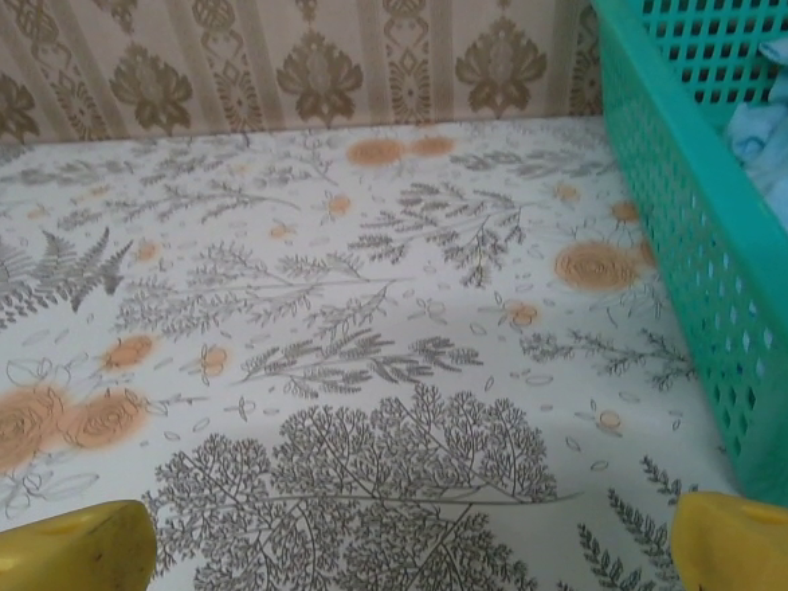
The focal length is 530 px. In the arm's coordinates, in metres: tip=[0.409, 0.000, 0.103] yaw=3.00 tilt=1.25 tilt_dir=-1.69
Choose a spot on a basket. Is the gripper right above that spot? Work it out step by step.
Basket: at (693, 36)
Going straight down, the gripper lands: below the image
Gap right in the image ~ 0.184 m
Gap up in the image ~ 0.313 m
Image right, in the arm's axes = (cos(yaw), sin(yaw)) = (cos(3.00), sin(3.00)) = (-0.990, 0.141)
Image up, in the arm's axes = (-sin(yaw), cos(yaw)) = (-0.141, -0.990)
Move = gap right * image right + gap up * image up = 0.184 * (-0.990, 0.141) + 0.313 * (-0.141, -0.990) = (-0.226, -0.284) m
Goal = tip + move = (0.409, 0.000) + (-0.226, -0.284) = (0.183, -0.284) m
Length of the move = sqrt((-0.226)**2 + (-0.284)**2) = 0.363 m
Lined up (within 0.02 m)? 0.363 >= 0.02, so no
